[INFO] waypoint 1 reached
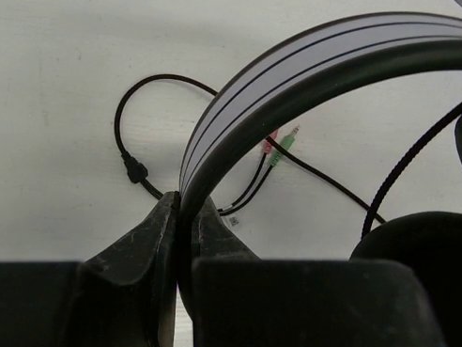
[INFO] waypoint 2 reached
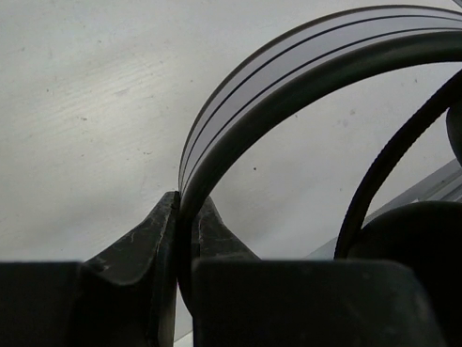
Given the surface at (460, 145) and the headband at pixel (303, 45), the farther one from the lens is the surface at (460, 145).
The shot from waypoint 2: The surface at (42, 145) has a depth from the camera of 27.0 centimeters.
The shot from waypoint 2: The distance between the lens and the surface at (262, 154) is 35.0 centimeters.
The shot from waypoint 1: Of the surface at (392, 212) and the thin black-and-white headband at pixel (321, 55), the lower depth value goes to the thin black-and-white headband at pixel (321, 55).
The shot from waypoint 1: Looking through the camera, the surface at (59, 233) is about 29.7 centimeters away.
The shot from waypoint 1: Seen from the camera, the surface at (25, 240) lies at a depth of 28.9 centimeters.
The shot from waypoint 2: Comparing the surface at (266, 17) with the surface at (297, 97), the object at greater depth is the surface at (266, 17).
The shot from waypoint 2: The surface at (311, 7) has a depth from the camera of 37.2 centimeters.
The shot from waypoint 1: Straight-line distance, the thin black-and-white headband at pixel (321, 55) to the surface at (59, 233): 26.8 centimeters.
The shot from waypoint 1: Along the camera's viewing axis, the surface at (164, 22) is 32.9 centimeters out.
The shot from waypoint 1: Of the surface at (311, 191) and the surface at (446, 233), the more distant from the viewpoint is the surface at (311, 191).
